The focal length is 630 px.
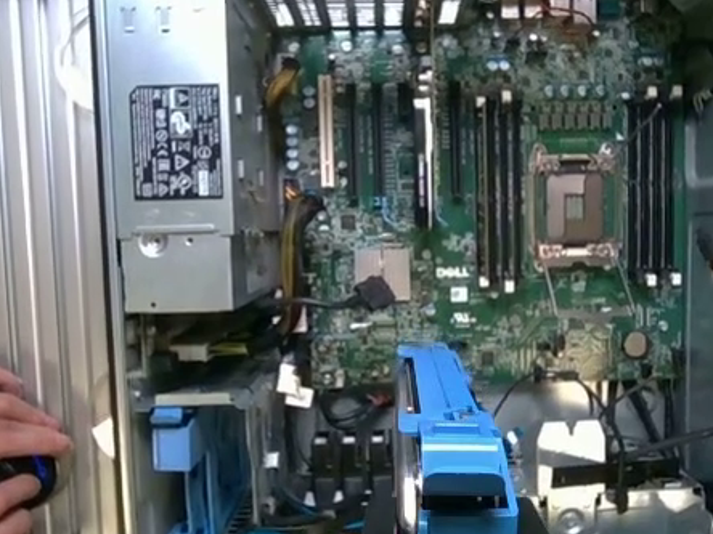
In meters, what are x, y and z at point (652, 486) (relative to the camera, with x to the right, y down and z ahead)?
(0.214, 0.159, 0.436)

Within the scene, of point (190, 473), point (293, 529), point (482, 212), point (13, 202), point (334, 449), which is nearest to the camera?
point (293, 529)

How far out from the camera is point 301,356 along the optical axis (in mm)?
473

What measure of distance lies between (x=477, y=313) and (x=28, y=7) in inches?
17.60

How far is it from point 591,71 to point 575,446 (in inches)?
11.58

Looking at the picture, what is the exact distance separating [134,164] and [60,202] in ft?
0.72

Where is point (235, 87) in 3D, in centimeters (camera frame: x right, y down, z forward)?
(-7.1, -10.7, 38.3)

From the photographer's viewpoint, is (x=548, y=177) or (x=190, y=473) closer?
(x=190, y=473)

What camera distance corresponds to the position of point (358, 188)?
1.674 feet

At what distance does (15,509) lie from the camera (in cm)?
50.2

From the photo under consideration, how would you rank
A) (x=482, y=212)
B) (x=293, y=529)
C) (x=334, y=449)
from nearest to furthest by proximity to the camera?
(x=293, y=529)
(x=334, y=449)
(x=482, y=212)

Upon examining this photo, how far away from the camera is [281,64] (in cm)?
47.1

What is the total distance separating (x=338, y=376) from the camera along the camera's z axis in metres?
0.52

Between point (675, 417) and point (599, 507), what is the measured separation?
137mm

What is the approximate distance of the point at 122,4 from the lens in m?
0.36

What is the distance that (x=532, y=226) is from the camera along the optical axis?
50.5 centimetres

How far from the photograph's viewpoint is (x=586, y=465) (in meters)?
0.42

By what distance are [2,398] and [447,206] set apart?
0.38m

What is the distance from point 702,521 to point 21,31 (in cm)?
63.0

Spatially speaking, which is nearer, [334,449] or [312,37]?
[334,449]

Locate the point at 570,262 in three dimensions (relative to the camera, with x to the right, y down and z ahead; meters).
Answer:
(0.172, -0.004, 0.497)

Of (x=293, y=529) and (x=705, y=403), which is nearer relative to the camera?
(x=293, y=529)

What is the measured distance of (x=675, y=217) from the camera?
0.50 metres
